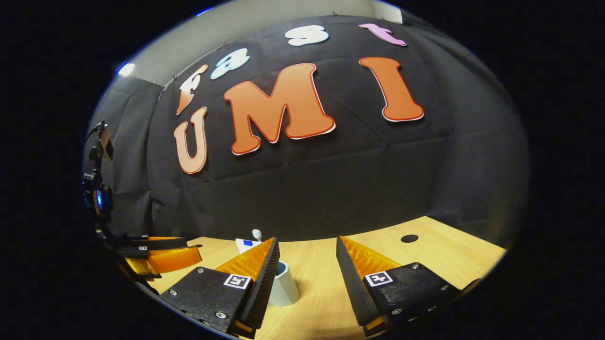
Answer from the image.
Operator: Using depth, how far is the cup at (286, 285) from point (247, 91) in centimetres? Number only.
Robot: 60.4
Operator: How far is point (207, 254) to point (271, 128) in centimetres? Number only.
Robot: 56.8
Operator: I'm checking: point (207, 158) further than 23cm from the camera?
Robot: Yes
